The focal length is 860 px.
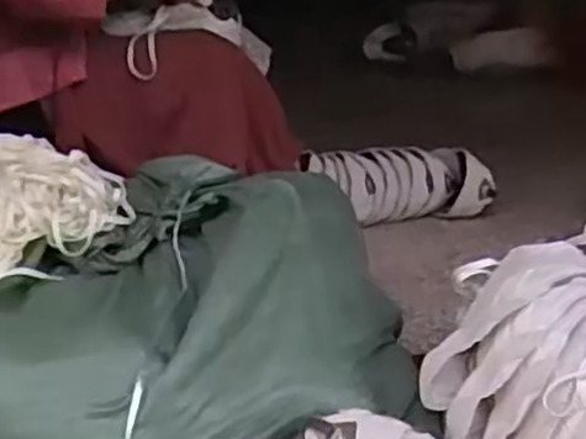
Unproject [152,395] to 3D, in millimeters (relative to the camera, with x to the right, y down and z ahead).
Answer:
(-132, 165, 794)

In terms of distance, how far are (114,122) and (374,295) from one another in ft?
1.752

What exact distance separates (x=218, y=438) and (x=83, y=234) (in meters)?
0.293

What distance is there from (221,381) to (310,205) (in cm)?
27.5

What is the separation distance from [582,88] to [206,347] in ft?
5.806

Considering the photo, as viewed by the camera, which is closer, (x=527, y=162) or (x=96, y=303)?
(x=96, y=303)

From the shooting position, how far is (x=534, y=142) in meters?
2.447

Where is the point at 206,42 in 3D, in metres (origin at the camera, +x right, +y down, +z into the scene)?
(-0.140, -0.286, 1.407)

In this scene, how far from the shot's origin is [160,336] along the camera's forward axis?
0.851 meters

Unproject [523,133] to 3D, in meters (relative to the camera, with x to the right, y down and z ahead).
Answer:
(0.660, -0.244, 2.476)

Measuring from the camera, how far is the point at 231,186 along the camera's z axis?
1032mm

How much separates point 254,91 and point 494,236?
0.523 metres

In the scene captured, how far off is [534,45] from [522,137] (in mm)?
258

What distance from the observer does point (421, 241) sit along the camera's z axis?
1588 millimetres

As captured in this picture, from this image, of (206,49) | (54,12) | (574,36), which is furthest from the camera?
(574,36)

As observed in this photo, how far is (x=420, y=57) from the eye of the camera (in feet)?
9.106

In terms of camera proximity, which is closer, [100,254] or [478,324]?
[478,324]

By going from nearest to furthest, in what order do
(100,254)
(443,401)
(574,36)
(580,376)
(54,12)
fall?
(580,376), (443,401), (100,254), (54,12), (574,36)

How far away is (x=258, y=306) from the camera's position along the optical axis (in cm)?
87.8

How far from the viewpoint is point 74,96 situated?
1.323 meters

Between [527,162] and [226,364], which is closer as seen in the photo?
[226,364]

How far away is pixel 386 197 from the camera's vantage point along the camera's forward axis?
5.392 ft

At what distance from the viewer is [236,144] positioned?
4.480 feet
